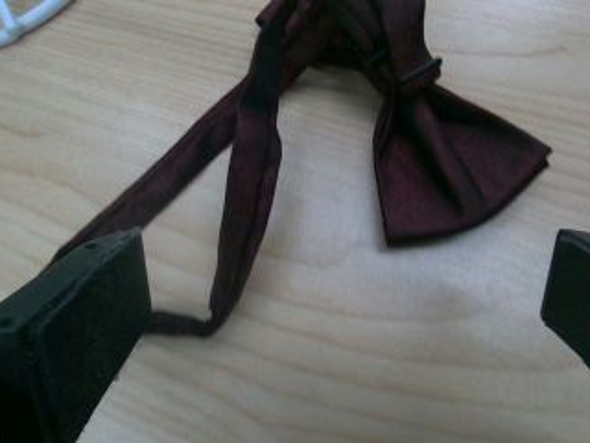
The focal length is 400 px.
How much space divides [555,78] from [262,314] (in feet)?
0.45

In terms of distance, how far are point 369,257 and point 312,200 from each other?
2.9 cm

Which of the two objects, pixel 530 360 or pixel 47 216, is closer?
pixel 530 360

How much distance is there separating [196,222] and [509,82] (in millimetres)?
127

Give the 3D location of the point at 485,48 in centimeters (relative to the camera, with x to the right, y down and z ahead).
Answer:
(7.4, -6.6, 15.0)

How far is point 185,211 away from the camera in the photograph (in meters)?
0.15

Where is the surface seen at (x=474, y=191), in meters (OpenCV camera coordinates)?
(0.057, -0.010, 0.124)

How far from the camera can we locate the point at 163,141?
0.510 ft

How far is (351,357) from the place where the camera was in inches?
5.10

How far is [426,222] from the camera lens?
128mm

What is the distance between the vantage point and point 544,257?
0.13 metres

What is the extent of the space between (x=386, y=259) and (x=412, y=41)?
2.80 inches

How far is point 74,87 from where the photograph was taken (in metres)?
0.17

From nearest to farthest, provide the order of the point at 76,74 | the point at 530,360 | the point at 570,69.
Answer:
1. the point at 530,360
2. the point at 570,69
3. the point at 76,74

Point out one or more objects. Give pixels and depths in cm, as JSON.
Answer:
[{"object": "bow", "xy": [448, 157], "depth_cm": 12.5}, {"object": "looped strap", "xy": [246, 174], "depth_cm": 13.7}]

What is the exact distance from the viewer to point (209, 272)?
0.14m

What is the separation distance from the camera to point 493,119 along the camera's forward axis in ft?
0.43
